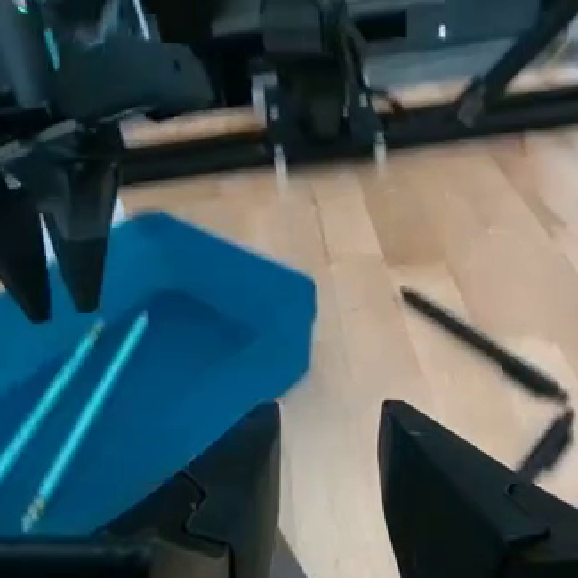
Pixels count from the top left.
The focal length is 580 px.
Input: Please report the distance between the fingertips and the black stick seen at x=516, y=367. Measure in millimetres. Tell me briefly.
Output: That's about 298 millimeters.
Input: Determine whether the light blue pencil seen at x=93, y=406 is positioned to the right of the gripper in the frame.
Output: no
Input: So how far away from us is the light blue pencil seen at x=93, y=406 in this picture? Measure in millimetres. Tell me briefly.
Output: 389 millimeters or so.
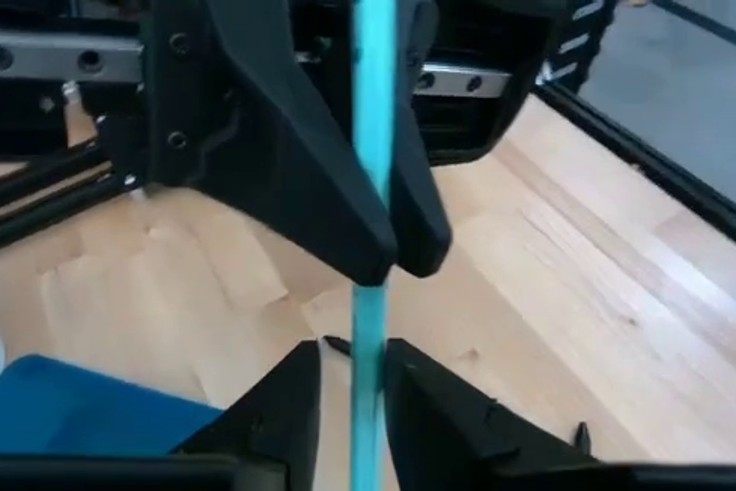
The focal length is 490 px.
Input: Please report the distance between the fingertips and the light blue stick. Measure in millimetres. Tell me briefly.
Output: That's about 68 millimeters.
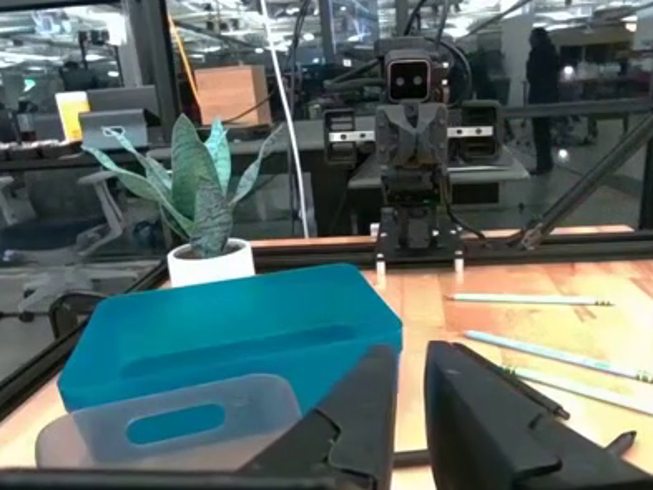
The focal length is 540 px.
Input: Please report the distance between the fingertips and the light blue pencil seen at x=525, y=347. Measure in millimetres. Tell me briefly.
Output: That's about 433 millimeters.
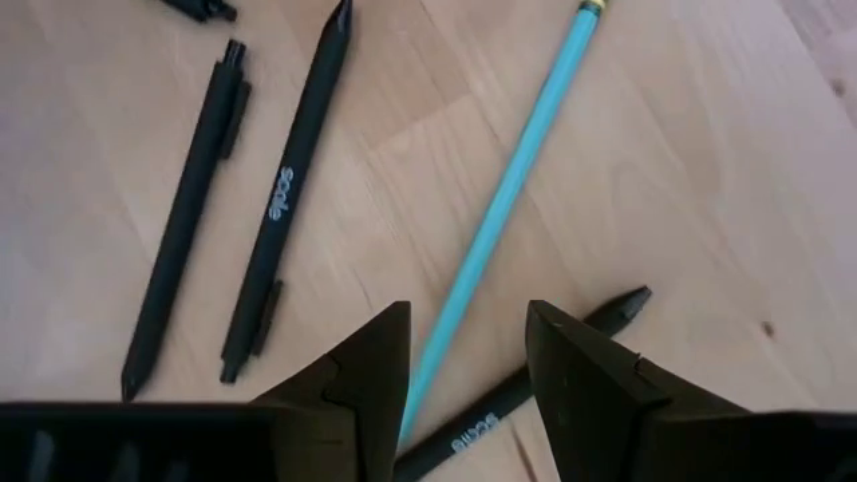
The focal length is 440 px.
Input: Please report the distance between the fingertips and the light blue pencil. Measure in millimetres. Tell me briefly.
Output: That's about 85 millimeters.
